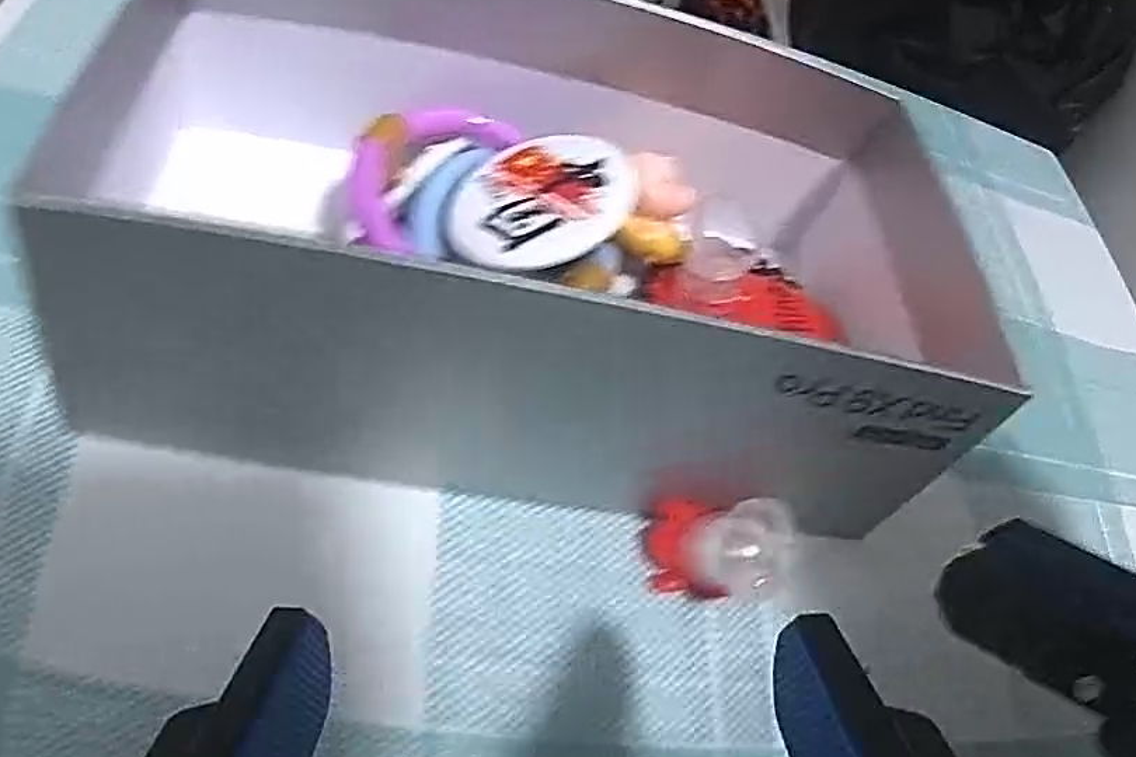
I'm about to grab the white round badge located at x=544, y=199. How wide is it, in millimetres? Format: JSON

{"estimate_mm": 43}

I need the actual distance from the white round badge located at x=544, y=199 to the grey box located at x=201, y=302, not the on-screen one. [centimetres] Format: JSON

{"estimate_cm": 8.2}

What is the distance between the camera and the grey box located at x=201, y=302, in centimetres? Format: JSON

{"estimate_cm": 12.2}

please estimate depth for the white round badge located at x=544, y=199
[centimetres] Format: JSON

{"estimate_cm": 18.0}

